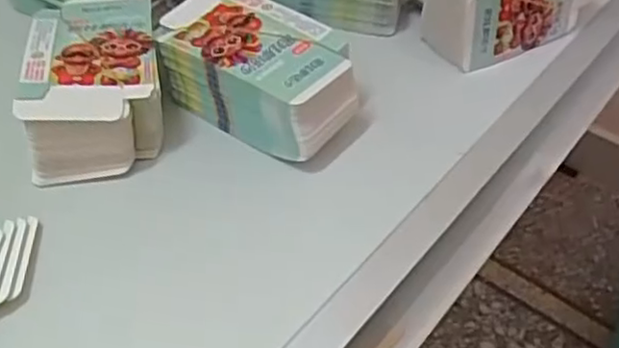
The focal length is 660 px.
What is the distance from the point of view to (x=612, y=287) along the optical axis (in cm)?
134.2

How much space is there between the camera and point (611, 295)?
1.330 m

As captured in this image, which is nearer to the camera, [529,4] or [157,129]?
[157,129]

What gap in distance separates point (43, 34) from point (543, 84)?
0.387 meters

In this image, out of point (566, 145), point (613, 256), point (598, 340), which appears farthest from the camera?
point (613, 256)

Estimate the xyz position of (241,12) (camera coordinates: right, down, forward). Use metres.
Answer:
(-0.050, -0.119, 0.486)

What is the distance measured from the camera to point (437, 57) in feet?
1.900

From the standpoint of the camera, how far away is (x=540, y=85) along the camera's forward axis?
1.785 feet

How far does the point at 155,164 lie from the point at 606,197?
1340 mm

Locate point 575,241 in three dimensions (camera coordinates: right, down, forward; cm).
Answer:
(57.1, 14.5, 145.2)

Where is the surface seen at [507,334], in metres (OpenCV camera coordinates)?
(0.361, 0.291, 1.228)

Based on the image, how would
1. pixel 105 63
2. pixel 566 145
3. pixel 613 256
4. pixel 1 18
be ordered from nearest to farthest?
pixel 105 63 < pixel 566 145 < pixel 1 18 < pixel 613 256

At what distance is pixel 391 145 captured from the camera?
55.1 cm

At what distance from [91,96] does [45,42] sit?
0.065 metres

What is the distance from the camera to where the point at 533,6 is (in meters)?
0.553

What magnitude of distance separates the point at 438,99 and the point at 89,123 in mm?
299

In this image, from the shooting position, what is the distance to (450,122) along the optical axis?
0.570m

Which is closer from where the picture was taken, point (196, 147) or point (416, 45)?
point (196, 147)

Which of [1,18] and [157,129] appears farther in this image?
[1,18]

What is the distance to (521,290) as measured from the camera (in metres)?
1.297

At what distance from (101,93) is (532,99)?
0.328 m

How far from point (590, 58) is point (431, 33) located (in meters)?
0.140

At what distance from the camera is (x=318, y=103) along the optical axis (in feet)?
1.405
